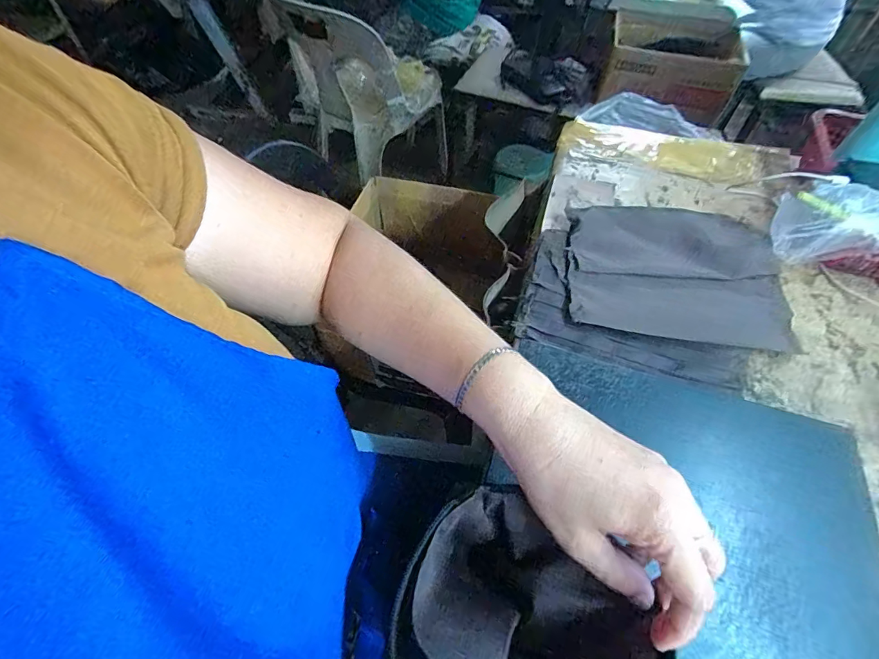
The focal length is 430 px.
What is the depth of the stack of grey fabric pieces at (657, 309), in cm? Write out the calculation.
Endpoints: (525, 279), (797, 342)
Actual span: about 30.9 cm
Apparent span = sqrt((797 - 525)^2 + (342 - 279)^2) = 279 px
Distance = focal length * actual span / apparent span = 430 * 30.9 / 279 = 47.6 cm
